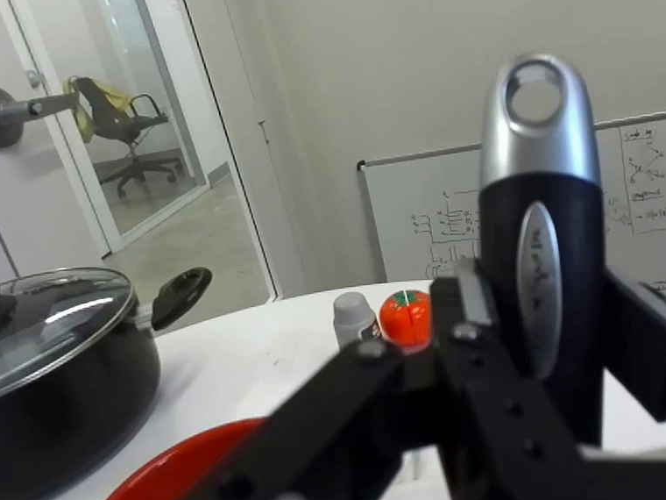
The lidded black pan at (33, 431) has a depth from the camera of 0.51 m.
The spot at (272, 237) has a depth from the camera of 1.82 m.
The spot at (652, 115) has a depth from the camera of 1.74 m.
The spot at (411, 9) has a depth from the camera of 1.78 m.
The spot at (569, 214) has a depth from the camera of 0.14 m.
